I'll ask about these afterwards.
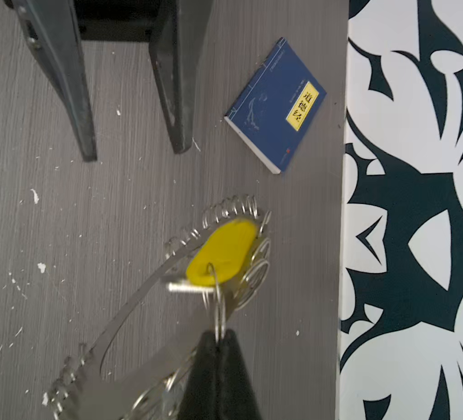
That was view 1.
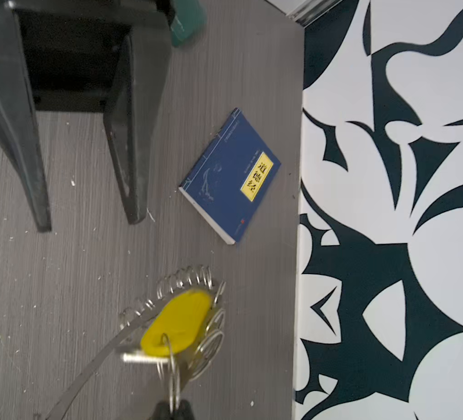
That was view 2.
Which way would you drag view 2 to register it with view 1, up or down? Up
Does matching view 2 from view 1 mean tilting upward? Yes
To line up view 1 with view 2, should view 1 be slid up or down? Down
